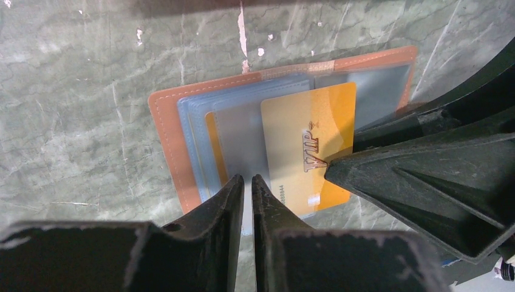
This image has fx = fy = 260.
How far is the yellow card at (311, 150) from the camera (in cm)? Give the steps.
Real span ~ 5.2 cm
Opposite edges: (267, 156), (351, 145)
Apparent span = sqrt((351 - 267)**2 + (156 - 145)**2) = 85 px
Depth = focal length * real span / apparent span = 260 * 5.2 / 85 = 15.9 cm
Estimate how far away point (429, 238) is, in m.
0.132
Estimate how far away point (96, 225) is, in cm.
3.5
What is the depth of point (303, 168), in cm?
16.0
